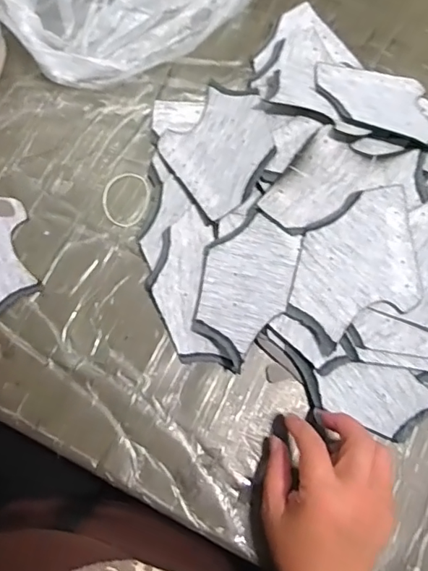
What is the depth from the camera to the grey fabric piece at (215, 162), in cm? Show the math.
Edge pixels: (259, 96), (178, 179)
True size across the line of sight ≈ 11.0 cm
Apparent size = √((259 − 178)² + (179 − 96)²) = 116 px
Focal length ≈ 510 px
Depth = focal length × true size ÷ apparent size = 510 × 11.0 ÷ 116 = 48.4 cm
